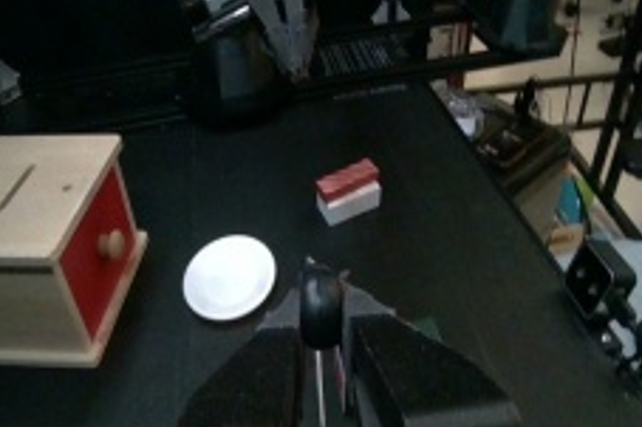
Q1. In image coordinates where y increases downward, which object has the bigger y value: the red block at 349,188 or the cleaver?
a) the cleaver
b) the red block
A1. a)

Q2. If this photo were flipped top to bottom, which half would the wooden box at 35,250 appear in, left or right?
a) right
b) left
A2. b)

